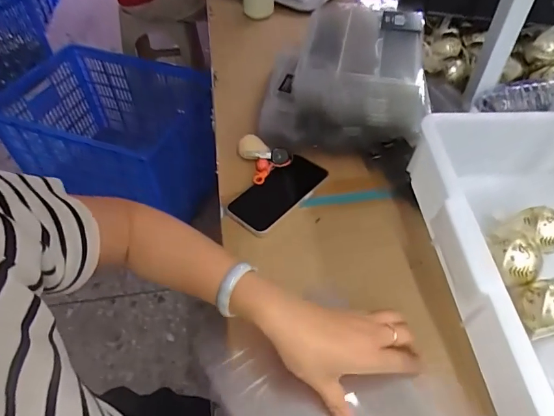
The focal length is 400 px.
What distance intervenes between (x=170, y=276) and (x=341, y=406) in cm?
20.5

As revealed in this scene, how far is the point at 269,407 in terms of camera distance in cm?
39.7

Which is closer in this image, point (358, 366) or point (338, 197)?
point (358, 366)

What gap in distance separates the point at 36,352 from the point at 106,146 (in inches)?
41.64

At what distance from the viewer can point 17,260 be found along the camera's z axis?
0.248 m

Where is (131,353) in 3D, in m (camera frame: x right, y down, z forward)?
(-0.435, 0.435, 1.211)

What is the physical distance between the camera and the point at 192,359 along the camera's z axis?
1177 millimetres

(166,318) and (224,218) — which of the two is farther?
(166,318)

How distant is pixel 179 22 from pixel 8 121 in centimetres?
78.1

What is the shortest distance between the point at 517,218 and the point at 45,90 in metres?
1.808

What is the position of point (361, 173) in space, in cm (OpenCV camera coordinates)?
(12.3, -5.0, 58.5)

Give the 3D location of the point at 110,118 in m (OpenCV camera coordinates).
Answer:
(-0.706, -0.380, 1.721)

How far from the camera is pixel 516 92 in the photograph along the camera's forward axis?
2.060 feet

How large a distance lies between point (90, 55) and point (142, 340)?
106.5cm

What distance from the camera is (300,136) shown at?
583 millimetres

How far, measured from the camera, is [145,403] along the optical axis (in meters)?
0.560

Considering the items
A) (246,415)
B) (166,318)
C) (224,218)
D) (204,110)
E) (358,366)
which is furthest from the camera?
(204,110)

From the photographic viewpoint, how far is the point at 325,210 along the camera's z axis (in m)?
0.556

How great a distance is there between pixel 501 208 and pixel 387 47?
27.4 cm

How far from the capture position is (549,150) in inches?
20.71

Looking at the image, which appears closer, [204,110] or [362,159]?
[362,159]

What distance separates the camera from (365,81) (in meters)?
0.531

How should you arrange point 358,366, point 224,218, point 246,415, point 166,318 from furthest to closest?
1. point 166,318
2. point 224,218
3. point 246,415
4. point 358,366
